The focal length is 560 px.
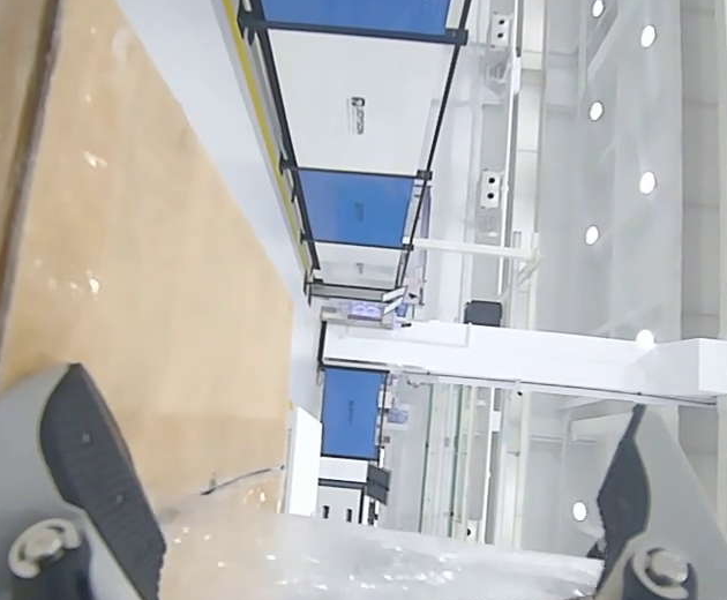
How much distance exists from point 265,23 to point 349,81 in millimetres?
623

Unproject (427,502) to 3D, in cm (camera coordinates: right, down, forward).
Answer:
(84.0, 260.1, 683.7)

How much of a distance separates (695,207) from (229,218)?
581.2cm

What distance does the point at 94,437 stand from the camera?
0.316 feet

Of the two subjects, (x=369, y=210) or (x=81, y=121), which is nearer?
(x=81, y=121)

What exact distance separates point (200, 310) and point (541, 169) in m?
7.01

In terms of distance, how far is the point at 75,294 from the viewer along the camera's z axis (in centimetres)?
11.5

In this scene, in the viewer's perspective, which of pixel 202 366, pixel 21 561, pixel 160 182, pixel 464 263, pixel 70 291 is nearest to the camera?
pixel 21 561

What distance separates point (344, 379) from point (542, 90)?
4.17 m

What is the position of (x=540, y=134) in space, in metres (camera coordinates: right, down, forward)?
(2.056, -1.905, 6.736)

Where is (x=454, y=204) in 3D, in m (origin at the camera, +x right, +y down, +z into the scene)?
(1.035, -1.066, 6.510)

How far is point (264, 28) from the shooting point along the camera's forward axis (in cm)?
321.3

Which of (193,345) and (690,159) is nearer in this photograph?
(193,345)

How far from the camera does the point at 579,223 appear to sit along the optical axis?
21.581ft

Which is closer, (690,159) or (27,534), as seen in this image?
(27,534)

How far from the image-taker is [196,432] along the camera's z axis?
18.8 centimetres

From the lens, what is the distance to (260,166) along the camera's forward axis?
397.5 centimetres

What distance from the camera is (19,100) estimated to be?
99 mm

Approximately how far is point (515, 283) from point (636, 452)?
6771 mm

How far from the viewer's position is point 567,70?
6.81 metres

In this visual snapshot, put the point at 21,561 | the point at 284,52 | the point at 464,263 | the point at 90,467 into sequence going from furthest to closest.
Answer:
1. the point at 464,263
2. the point at 284,52
3. the point at 90,467
4. the point at 21,561

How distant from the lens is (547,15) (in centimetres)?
681.7

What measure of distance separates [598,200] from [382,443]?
3.89 meters
